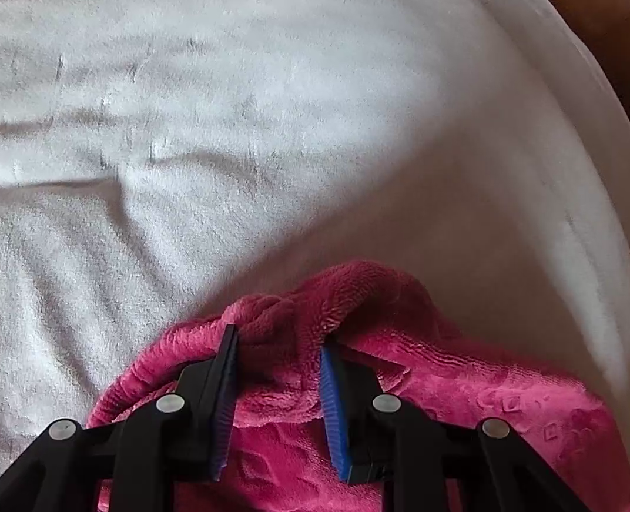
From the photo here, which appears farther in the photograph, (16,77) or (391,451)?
(16,77)

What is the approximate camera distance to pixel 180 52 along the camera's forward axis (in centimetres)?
18.7

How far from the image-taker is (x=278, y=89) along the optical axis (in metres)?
0.21

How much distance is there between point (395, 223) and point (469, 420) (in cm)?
13.1

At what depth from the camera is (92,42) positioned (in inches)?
6.82

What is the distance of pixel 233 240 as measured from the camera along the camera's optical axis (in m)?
0.20

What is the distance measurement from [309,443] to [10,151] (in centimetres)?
25.0

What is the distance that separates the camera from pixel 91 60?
0.17 m

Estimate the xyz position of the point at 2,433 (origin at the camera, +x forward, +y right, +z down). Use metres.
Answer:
(0.142, -0.189, 0.115)

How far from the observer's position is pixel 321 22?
0.698 feet

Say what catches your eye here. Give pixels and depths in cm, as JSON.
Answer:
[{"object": "white blanket", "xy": [195, 119], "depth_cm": 19.9}, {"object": "pink pants", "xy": [312, 501], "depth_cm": 17.3}]

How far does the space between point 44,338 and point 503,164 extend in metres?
0.35

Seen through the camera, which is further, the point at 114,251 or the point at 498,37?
the point at 498,37

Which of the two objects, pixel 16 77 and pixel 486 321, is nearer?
pixel 16 77

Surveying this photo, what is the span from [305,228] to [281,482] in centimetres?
14.8

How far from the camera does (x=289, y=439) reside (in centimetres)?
17.4

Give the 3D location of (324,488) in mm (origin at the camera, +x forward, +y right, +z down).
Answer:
(171, 8, 128)

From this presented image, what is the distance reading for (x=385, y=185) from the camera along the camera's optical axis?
9.01 inches
